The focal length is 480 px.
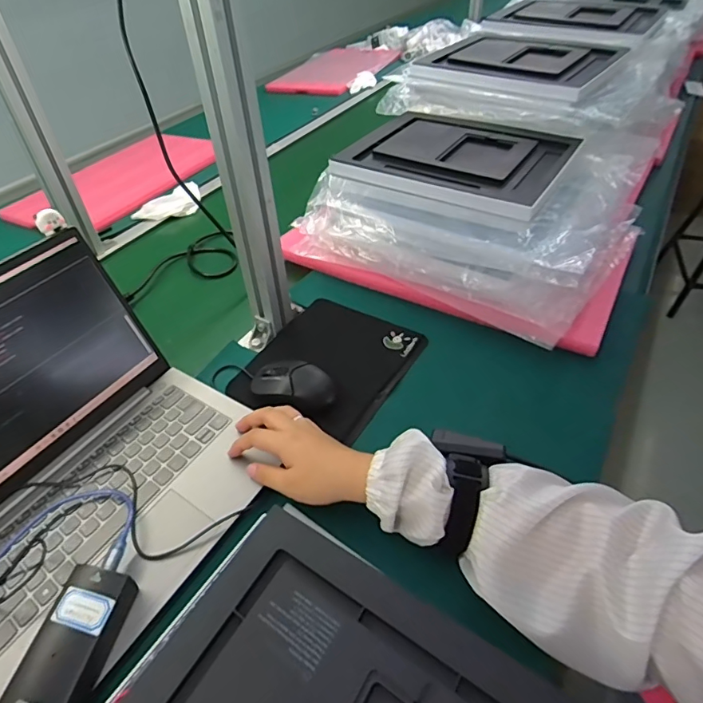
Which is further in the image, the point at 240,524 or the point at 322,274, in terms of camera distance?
the point at 322,274

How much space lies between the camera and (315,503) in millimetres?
446

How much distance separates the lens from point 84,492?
0.476 metres

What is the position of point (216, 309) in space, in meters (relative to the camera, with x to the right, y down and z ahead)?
(-0.220, -0.070, 0.750)

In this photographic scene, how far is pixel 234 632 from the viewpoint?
367 millimetres

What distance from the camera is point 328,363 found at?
0.621m

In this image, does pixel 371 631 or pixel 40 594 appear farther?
pixel 40 594

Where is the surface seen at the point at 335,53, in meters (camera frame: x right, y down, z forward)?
(-0.066, -1.181, 1.815)

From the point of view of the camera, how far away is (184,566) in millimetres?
425

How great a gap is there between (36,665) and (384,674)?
0.254 m

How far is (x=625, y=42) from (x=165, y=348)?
93.1 cm

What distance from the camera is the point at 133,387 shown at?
57.5cm

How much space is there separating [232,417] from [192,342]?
207mm

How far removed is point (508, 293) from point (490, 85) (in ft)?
1.330

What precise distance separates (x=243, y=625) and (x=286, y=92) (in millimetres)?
1582

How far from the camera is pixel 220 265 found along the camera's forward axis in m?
0.825

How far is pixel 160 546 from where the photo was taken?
1.428 ft

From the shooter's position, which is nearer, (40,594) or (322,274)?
(40,594)

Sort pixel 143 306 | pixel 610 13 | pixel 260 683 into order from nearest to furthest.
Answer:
pixel 260 683, pixel 143 306, pixel 610 13

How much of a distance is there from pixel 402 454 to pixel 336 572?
10.9cm

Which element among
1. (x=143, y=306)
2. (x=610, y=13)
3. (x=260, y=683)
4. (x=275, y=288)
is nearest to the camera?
(x=260, y=683)

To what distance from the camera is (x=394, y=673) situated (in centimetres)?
34.9

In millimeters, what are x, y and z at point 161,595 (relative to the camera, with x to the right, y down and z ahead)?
(-163, 208, 407)
